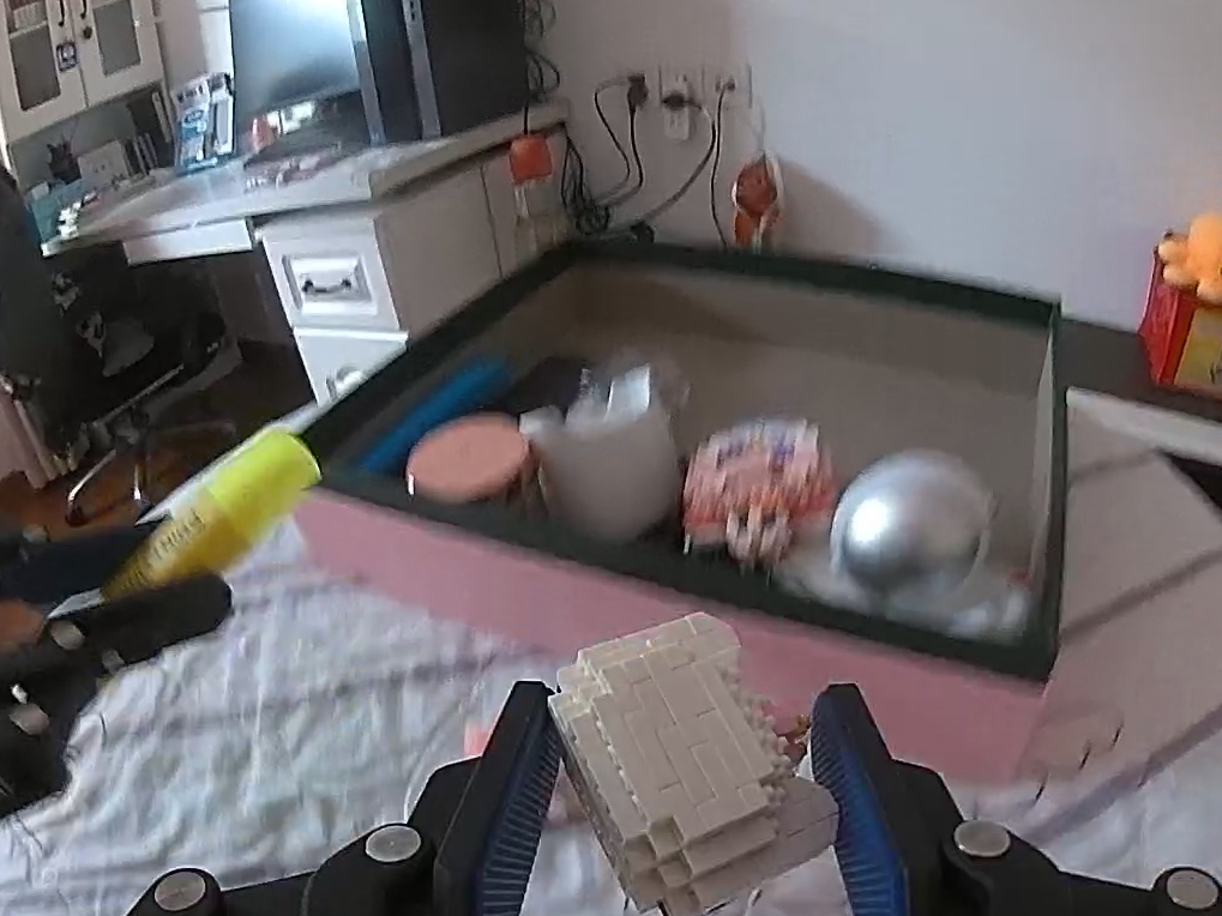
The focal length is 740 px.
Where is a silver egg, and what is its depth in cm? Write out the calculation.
Pixel: (910, 523)
Edges: (836, 511), (989, 539)
Size in pixels = √((989 - 836)² + (539 - 511)²) = 156 px
True size ≈ 4.4 cm
Depth = focal length · true size / size in pixels = 740 · 4.4 / 156 = 20.9 cm
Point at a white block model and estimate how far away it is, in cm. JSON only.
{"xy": [684, 777], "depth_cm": 9.0}
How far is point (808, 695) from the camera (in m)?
0.201
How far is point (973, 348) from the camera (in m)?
0.349
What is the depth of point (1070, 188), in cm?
100.9
